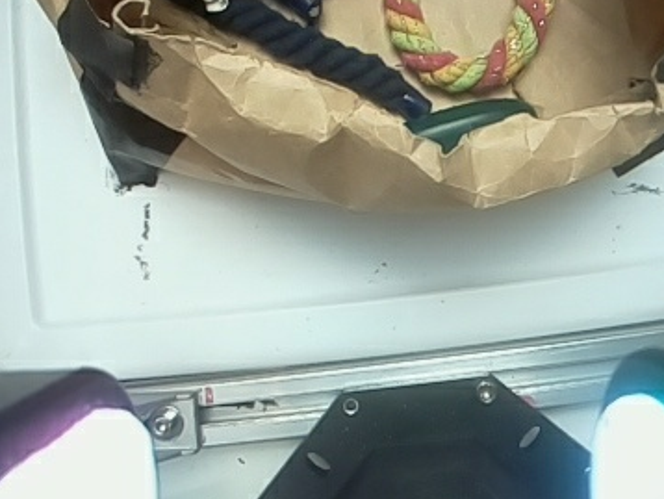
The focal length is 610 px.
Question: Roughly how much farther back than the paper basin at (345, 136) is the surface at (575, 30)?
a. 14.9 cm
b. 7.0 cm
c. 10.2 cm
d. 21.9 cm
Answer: c

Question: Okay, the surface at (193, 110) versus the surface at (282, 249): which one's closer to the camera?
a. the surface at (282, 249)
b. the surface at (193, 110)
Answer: b

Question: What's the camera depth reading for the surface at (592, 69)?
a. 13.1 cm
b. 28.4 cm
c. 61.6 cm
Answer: b

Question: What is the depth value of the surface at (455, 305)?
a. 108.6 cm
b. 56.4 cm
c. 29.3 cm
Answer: c

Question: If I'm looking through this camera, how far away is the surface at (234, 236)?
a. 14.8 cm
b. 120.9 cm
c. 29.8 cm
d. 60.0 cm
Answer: c

